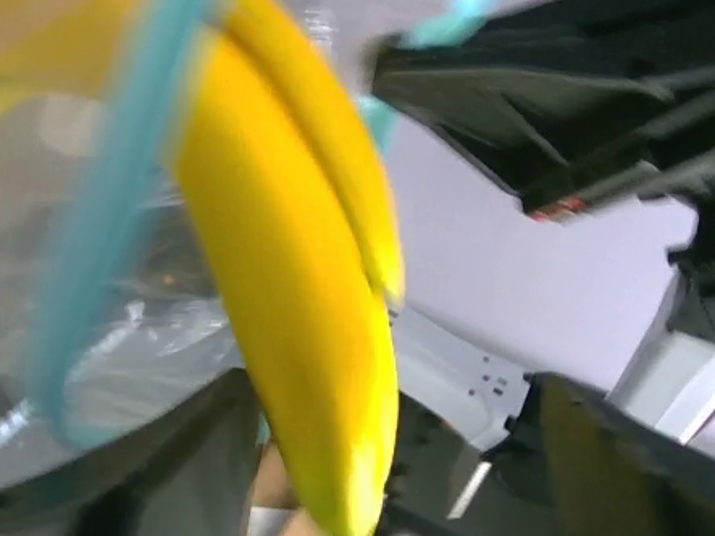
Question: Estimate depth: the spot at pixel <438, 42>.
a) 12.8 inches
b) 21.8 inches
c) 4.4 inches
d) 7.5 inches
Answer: d

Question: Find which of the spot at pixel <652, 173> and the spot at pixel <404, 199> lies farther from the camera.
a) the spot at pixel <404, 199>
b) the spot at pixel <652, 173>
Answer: a

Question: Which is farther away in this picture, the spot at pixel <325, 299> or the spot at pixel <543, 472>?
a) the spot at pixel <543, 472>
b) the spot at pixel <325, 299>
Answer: a

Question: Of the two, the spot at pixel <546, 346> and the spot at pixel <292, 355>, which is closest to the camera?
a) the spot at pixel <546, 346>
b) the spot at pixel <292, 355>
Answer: b

